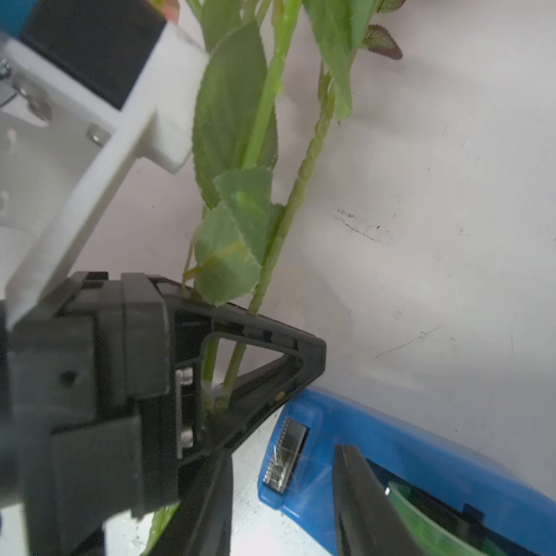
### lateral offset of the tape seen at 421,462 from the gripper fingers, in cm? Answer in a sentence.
Lining my fingers up with the tape seen at 421,462 takes a sideways move of 6.1 cm right.

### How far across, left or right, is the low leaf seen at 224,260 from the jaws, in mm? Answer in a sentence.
The lateral shift required before the jaws line up with the low leaf seen at 224,260 is 13 mm left.

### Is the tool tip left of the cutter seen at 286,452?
yes

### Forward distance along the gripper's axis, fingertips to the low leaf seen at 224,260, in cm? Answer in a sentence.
The approach-axis offset between the TCP and the low leaf seen at 224,260 is 2.7 cm.

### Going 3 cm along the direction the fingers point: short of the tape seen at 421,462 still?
no

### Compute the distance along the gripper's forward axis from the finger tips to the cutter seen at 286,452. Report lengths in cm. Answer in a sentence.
In the gripper's forward direction, the gap from the tips to the cutter seen at 286,452 measures 3.0 cm.

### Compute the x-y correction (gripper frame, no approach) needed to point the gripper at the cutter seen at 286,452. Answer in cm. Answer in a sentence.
The sideways and vertical offset from the gripper's axis to the cutter seen at 286,452 is 1.2 cm right and 3.5 cm down.

